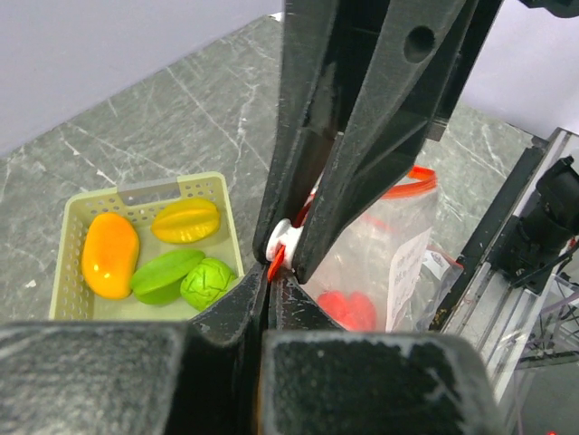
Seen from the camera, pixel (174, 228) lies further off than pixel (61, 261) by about 8.0 cm.
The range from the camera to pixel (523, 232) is 52.3 cm.
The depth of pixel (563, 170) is 43.1 cm.
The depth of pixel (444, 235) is 54.3 cm.
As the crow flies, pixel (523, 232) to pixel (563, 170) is 12.2 cm.
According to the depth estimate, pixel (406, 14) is 9.5 cm from the camera.
